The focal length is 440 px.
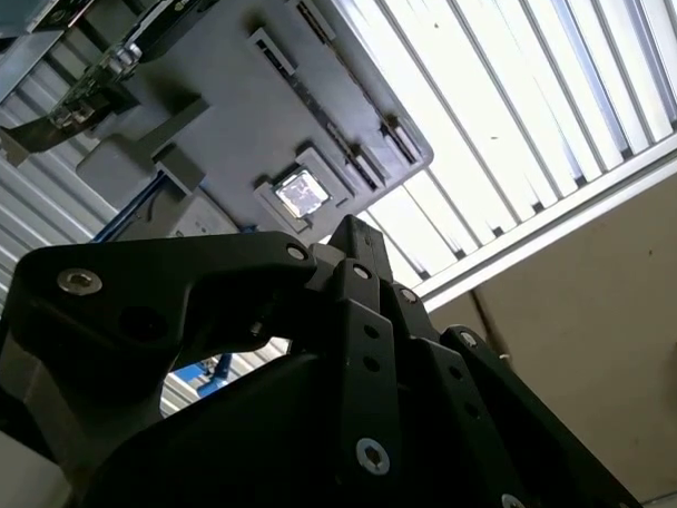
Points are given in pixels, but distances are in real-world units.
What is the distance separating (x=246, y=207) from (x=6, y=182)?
210 mm

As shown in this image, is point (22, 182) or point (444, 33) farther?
point (22, 182)

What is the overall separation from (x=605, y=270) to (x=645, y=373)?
43.7 centimetres

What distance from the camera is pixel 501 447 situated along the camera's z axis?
0.073 m

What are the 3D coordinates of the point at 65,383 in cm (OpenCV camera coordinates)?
(-4.3, 2.0, 6.9)

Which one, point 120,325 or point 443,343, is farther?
point 443,343

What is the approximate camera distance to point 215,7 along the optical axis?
300 mm

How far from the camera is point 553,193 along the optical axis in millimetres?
378

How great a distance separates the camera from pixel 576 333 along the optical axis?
1.245 m

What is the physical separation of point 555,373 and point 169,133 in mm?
1373

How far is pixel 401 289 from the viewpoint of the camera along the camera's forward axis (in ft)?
0.400

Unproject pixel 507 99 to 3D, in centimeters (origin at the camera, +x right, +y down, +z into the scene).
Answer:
(13.1, -12.0, 33.8)

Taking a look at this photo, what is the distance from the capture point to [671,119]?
1.130ft

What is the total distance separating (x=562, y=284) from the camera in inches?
45.16

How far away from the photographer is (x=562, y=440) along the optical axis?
85mm

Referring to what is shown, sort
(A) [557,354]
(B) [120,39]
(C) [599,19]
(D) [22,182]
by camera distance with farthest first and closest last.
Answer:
(A) [557,354] → (D) [22,182] → (C) [599,19] → (B) [120,39]

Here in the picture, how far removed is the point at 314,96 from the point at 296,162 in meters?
0.054

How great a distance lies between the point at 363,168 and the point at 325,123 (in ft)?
0.151

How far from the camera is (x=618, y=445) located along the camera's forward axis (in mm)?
1481

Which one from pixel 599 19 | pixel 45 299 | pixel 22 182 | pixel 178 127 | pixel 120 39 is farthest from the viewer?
pixel 22 182

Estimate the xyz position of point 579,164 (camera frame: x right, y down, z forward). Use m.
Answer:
(0.202, -0.075, 0.364)

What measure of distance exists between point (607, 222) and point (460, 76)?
0.943 m
